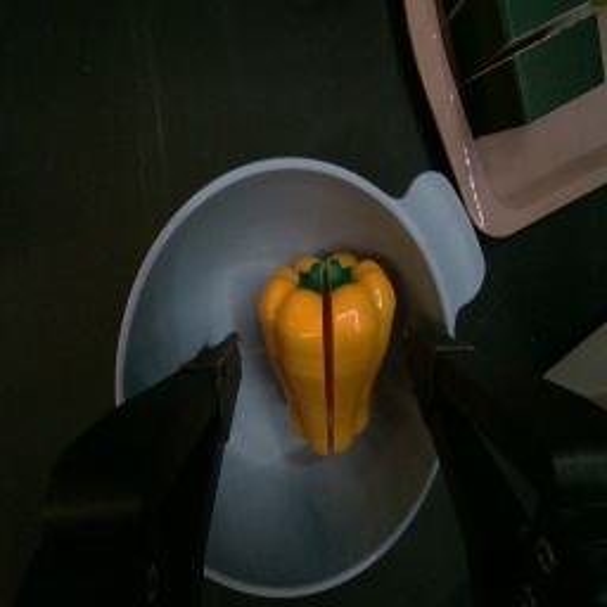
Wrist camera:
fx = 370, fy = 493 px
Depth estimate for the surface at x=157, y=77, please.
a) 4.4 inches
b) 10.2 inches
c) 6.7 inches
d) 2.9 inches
c
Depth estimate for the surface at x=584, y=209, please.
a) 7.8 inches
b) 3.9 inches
a
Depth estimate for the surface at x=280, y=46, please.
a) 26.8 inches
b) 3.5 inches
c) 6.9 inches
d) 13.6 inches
c
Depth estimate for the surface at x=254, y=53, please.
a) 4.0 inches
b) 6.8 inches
b
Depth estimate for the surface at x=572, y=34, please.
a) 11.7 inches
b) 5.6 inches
b
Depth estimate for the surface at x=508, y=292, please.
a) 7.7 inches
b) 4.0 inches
a
